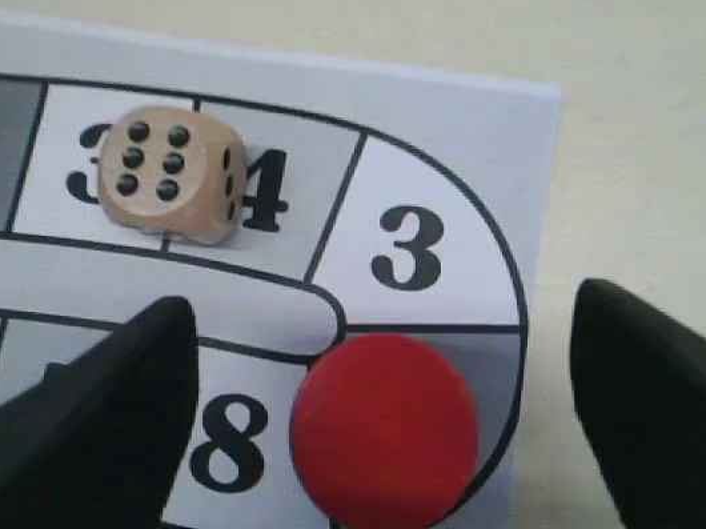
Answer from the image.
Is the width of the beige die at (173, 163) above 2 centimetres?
yes
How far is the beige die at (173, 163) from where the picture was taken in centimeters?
15.5
